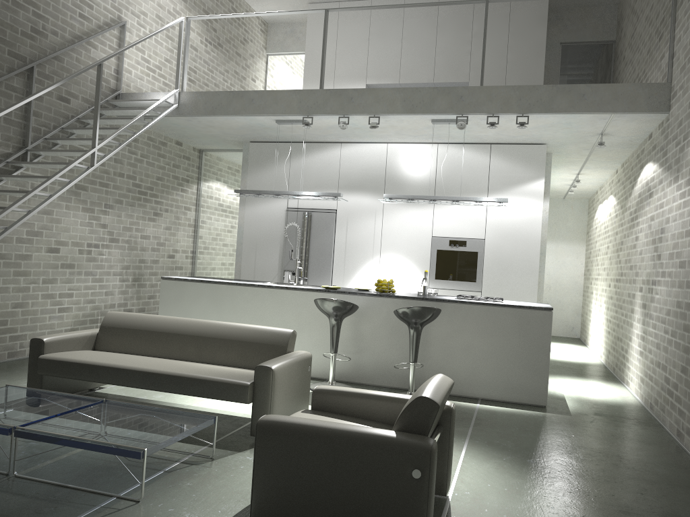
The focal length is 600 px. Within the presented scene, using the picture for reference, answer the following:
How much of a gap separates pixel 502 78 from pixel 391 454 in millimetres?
8671

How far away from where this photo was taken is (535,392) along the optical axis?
5867 mm

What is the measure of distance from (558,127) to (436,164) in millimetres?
1738

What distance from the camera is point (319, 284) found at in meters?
8.48

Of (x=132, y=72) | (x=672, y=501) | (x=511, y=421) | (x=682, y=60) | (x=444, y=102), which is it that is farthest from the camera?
(x=132, y=72)

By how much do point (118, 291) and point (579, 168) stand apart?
7093mm

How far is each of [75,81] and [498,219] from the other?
18.0 ft

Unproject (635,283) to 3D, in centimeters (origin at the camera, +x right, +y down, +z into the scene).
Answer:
(347, 30, 713)

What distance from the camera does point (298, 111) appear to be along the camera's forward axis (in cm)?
707

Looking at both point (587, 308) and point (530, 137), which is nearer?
point (530, 137)

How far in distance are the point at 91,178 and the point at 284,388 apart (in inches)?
179

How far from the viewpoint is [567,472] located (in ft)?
13.0

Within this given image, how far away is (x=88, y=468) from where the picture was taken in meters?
3.45

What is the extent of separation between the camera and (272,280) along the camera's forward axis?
28.6ft

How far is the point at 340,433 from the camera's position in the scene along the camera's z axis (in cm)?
266

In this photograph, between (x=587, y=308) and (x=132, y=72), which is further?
(x=587, y=308)

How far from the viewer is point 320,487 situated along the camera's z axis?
266 cm

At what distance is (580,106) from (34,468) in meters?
5.77

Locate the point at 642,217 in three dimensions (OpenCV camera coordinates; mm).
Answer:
(3477, -484, 6983)

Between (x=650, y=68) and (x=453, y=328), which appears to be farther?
(x=650, y=68)

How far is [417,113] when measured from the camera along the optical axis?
6.67 metres

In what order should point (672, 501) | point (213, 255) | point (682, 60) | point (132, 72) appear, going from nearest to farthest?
point (672, 501) < point (682, 60) < point (132, 72) < point (213, 255)

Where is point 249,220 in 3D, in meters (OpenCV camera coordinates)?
(-1.41, -0.56, 8.85)
